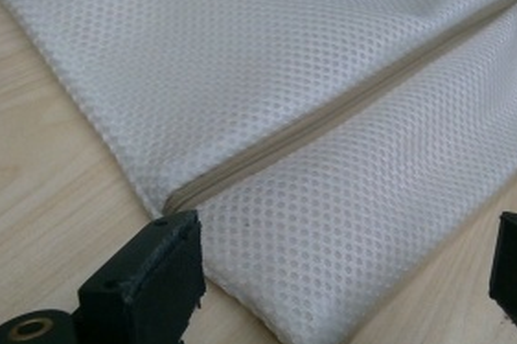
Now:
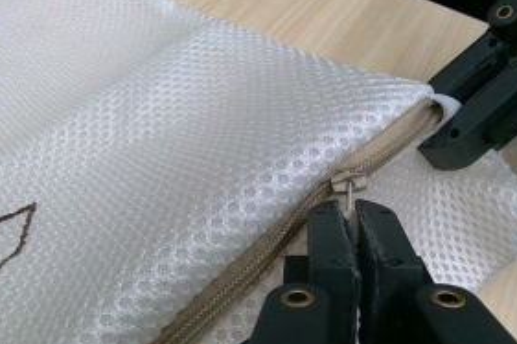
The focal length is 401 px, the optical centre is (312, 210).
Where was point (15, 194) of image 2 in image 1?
out of view
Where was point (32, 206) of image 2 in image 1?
out of view
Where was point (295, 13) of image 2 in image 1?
out of view
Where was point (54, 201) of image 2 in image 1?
out of view
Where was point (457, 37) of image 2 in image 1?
out of view
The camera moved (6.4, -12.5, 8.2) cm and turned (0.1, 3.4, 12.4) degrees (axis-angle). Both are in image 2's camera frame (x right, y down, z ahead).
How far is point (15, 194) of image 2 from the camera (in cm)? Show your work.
In image 1: out of view, so can't triangulate
Depth by eye ≈ 13.8 cm
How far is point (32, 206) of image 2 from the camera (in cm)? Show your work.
In image 1: out of view, so can't triangulate
Depth by eye ≈ 13.2 cm
